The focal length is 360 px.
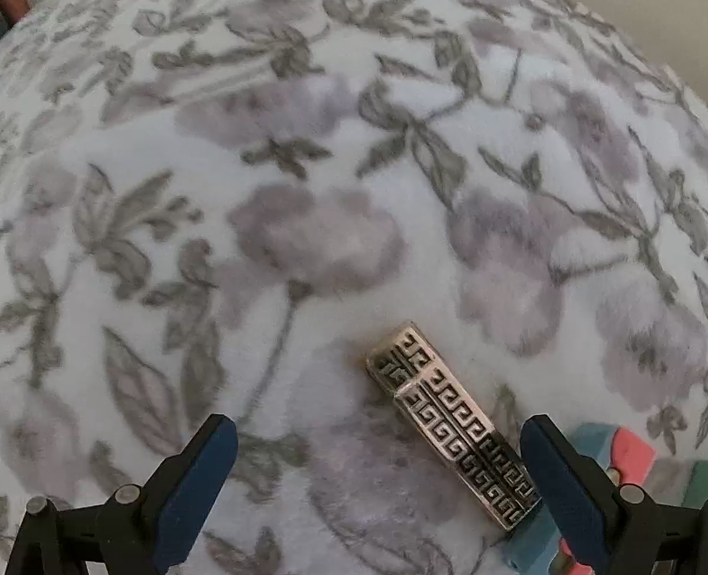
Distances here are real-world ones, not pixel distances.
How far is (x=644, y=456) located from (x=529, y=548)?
0.191 ft

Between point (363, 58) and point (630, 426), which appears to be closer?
point (630, 426)

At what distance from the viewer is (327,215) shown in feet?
0.453

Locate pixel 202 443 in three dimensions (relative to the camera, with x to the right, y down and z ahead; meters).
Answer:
(-0.043, 0.042, 0.088)

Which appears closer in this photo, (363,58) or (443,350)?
(443,350)

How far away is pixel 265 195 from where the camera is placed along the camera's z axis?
140 millimetres

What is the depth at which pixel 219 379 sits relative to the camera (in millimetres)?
121

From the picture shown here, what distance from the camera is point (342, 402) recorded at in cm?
12.0

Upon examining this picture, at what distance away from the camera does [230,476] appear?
0.112m

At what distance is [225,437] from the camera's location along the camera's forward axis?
99 mm

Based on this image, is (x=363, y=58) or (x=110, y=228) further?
(x=363, y=58)

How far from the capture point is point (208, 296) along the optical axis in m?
0.129

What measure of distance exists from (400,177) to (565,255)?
0.245ft

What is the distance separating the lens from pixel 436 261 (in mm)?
134

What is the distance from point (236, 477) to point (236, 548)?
0.030 m

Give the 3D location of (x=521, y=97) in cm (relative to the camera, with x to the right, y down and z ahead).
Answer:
(8.5, -10.2, 15.7)

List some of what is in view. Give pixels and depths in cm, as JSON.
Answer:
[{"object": "floral white-and-grey fleece blanket", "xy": [319, 177], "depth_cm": 14.2}]

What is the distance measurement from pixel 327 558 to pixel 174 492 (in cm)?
7.0
